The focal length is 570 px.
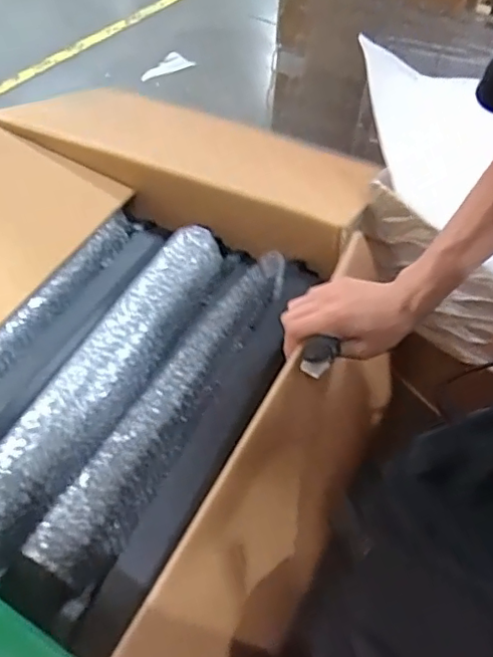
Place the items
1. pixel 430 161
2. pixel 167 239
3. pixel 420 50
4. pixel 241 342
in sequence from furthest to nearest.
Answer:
pixel 420 50
pixel 430 161
pixel 167 239
pixel 241 342

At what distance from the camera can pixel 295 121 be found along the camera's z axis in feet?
5.048

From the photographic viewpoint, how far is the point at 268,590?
0.539 meters

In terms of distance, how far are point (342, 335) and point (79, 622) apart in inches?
12.64

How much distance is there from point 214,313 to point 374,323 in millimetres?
186

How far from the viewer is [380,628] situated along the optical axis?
373 mm

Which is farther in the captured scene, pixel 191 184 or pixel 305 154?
pixel 305 154

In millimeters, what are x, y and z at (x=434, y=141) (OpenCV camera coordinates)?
(284, -283, 840)

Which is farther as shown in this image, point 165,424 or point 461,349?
point 461,349

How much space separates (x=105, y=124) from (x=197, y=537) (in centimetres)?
62.3

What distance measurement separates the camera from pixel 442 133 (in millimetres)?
837

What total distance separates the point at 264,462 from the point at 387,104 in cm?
57.4

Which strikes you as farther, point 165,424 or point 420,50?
point 420,50

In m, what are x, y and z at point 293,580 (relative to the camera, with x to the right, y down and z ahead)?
(0.049, 0.256, 0.579)

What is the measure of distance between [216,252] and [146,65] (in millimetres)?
1580

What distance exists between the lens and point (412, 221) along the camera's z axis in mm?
689

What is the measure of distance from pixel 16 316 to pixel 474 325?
0.518m

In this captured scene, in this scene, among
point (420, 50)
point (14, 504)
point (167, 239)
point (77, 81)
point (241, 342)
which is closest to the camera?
point (14, 504)

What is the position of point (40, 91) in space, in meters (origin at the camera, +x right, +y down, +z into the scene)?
(-0.681, -0.787, 1.929)

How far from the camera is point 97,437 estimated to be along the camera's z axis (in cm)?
57.3

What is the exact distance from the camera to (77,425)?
559 millimetres

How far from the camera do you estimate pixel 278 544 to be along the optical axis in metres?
0.544

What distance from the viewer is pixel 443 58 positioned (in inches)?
49.88
